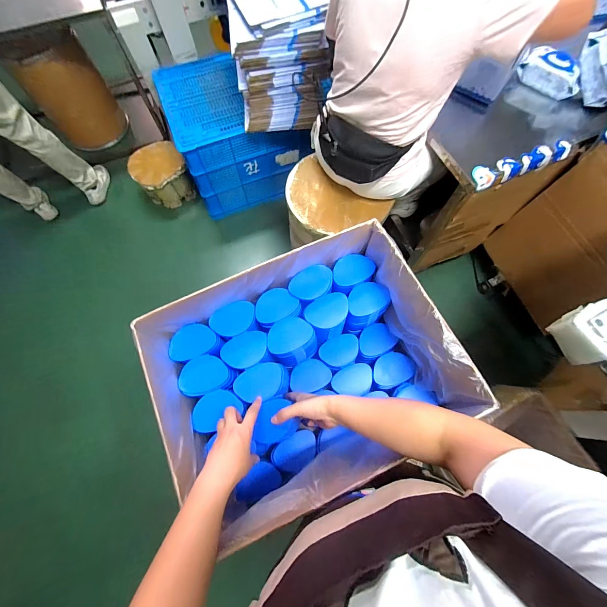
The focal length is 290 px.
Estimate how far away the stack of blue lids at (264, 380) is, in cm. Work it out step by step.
Opposite edges: (232, 390), (288, 374)
Real size ≈ 12.0 cm
Apparent size = √((288 − 232)² + (390 − 374)²) = 58 px
Distance = focal length × real size ÷ apparent size = 290 × 12.0 ÷ 58 = 60.0 cm
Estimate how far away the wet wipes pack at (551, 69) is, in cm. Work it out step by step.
Opposite edges: (516, 73), (579, 73)
Real size ≈ 21.2 cm
Apparent size = 579 − 516 = 63 px
Distance = focal length × real size ÷ apparent size = 290 × 21.2 ÷ 63 = 97.6 cm
